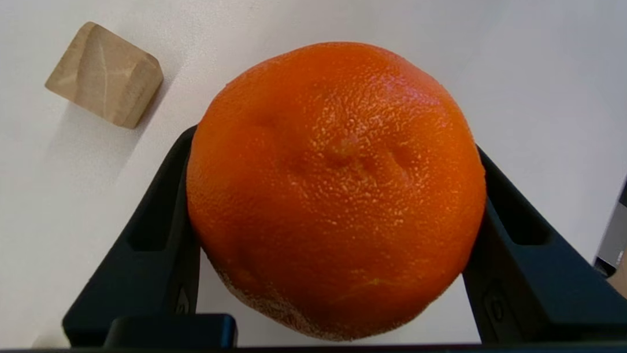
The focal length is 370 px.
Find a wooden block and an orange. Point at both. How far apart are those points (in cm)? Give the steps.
Wooden block: at (104, 75), depth ≈ 11.5 cm
Orange: at (334, 191), depth ≈ 6.7 cm
Gap in the image plane ≈ 7.3 cm
Depth gap = 11.5 - 6.7 = 4.8 cm
Total distance = sqrt(gap in the image plane^2 + depth gap^2) = sqrt(7.3^2 + 4.8^2) = 8.7 cm
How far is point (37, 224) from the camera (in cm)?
13.2
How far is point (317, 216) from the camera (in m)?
0.07
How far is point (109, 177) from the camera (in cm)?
13.8
